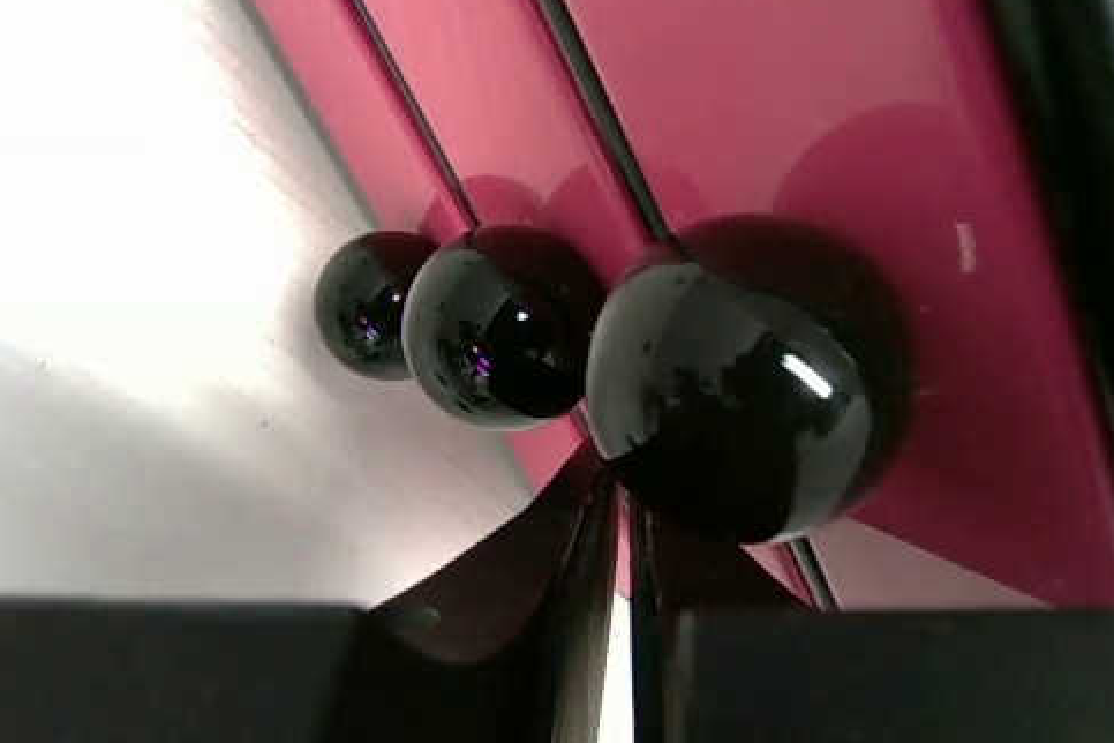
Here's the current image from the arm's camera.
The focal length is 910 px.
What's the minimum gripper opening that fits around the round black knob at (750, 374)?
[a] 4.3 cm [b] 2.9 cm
[b] 2.9 cm
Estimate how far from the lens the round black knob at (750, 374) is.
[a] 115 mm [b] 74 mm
[b] 74 mm
